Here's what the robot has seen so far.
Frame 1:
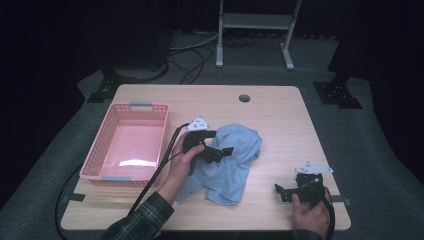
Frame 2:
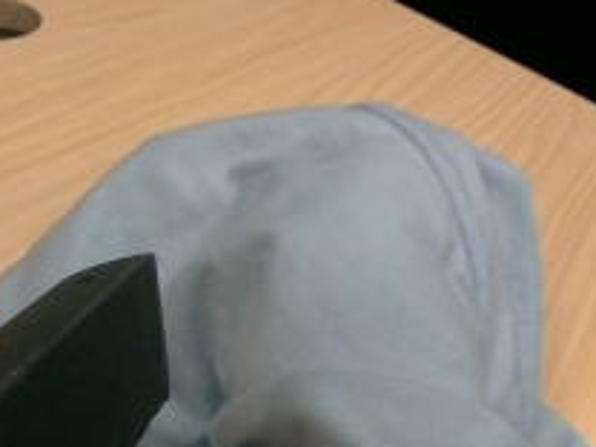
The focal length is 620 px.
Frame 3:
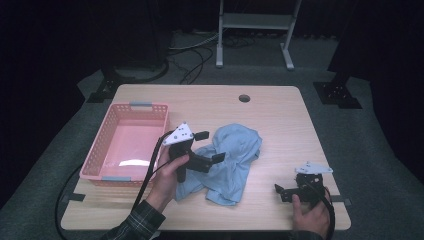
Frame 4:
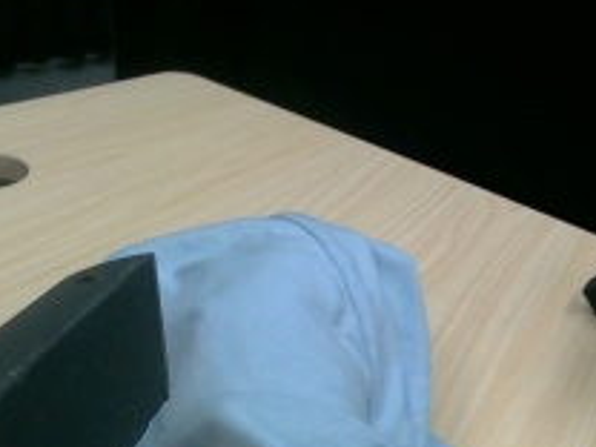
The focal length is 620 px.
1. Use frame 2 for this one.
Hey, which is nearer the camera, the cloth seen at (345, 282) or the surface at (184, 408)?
the cloth seen at (345, 282)
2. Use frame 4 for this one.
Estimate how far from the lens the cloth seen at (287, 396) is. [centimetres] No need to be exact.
17cm
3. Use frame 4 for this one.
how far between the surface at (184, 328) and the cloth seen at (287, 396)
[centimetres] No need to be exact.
5cm
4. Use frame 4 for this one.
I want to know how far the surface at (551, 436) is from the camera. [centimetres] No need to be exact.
27cm
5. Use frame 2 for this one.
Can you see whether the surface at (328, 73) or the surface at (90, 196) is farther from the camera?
the surface at (328, 73)
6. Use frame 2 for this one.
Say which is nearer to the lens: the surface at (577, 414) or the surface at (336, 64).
the surface at (577, 414)
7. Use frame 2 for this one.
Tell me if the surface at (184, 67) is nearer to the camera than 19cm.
no
